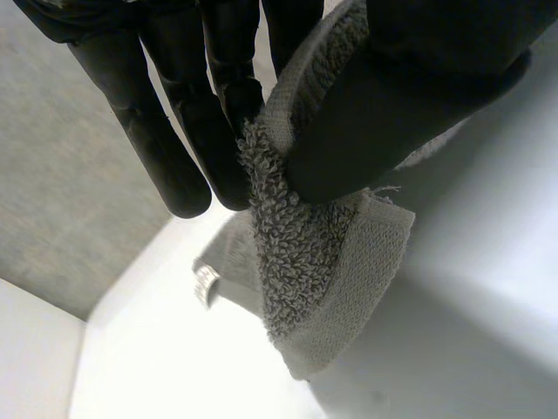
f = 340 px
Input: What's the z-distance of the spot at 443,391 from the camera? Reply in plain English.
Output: Roughly 15.1cm from the viewpoint.
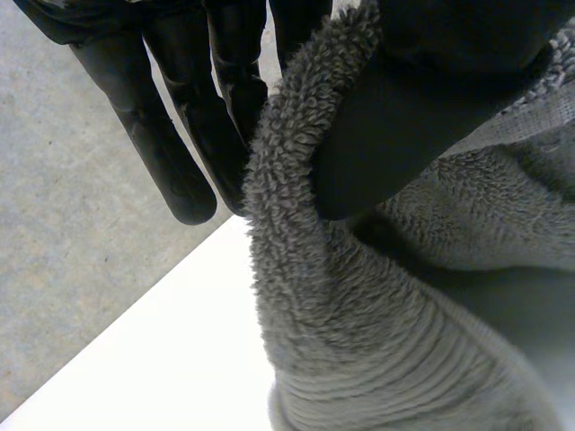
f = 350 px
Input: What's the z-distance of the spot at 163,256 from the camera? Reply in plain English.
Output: Roughly 70.9cm from the viewpoint.
